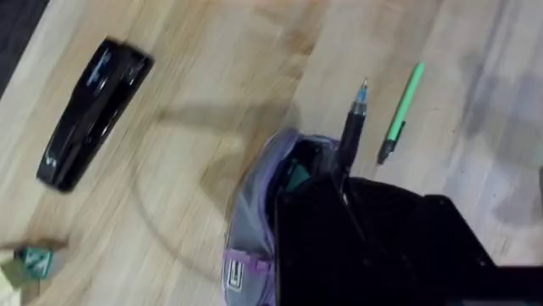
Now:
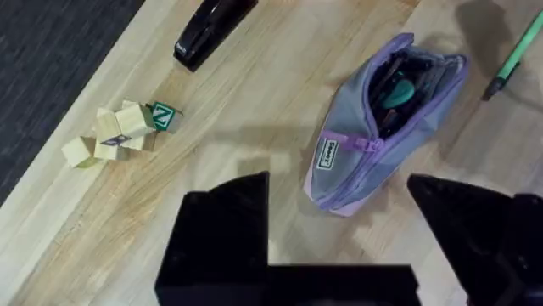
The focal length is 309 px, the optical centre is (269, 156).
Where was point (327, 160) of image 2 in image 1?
[235, 278]
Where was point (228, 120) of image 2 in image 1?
[123, 239]
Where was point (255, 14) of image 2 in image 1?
[130, 113]
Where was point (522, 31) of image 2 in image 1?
[402, 88]
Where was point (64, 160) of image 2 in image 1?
out of view
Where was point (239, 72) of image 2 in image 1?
[125, 182]
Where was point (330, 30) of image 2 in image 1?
[217, 118]
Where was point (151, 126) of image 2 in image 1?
[22, 283]
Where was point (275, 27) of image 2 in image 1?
[156, 125]
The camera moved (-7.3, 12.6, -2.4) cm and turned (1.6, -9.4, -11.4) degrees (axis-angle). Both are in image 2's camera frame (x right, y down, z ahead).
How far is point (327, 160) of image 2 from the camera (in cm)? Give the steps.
Same point in image 1: (235, 278)
Lens distortion: small
Corrected for the turn = (235, 278) rotated by (-1.6, 9.4, 11.4) degrees = (261, 283)
Disparity in y = 283 - 160 = 123 px
Pixels from centre = 283 - 156 = 127 px
Depth = (focal length * move down - pixels from centre * move ahead) / disparity = (309 * 12.6 - 127 * (-2.4)) / 123 = (3893.4 - (-304.8)) / 123 = 4198.2 / 123 = 34.1 cm
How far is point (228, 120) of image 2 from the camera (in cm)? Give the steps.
Same point in image 1: (123, 239)
Lens distortion: small
Corrected for the turn = (123, 239) rotated by (-1.6, 9.4, 11.4) degrees = (167, 219)
Disparity in y = 219 - 120 = 99 px
Pixels from centre = 219 - 156 = 63 px
Depth = (focal length * move down - pixels from centre * move ahead) / disparity = (309 * 12.6 - 63 * (-2.4)) / 99 = (3893.4 - (-151.2)) / 99 = 4044.6 / 99 = 40.9 cm
